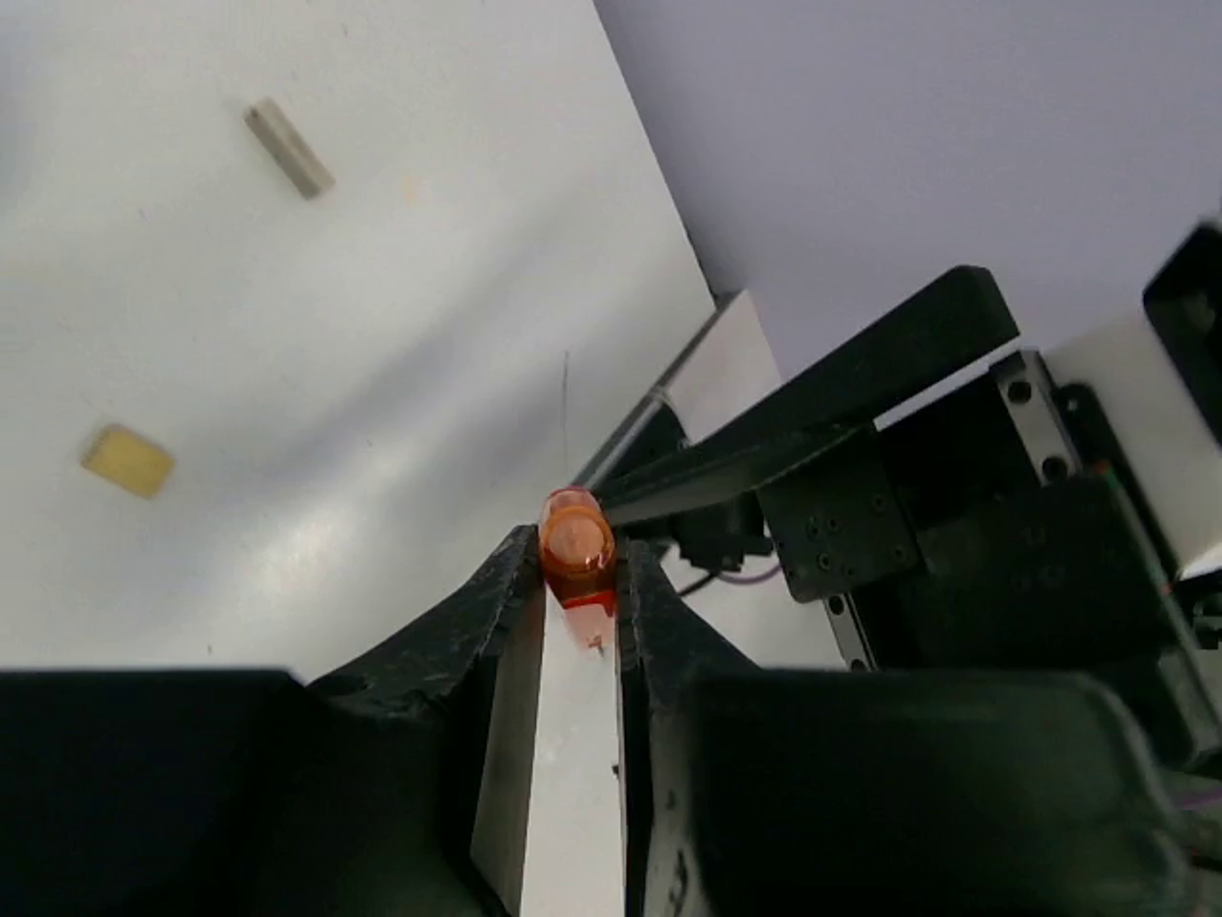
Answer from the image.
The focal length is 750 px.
For my lab report, what is the width of the small tan block at pixel column 121, row 457?
Answer:
24 millimeters.
What's the depth to the small tan block at pixel column 121, row 457?
A) 168 millimeters
B) 356 millimeters
Answer:
B
The orange capsule is how far from the camera?
A) 131 millimeters
B) 62 millimeters
Answer:
A
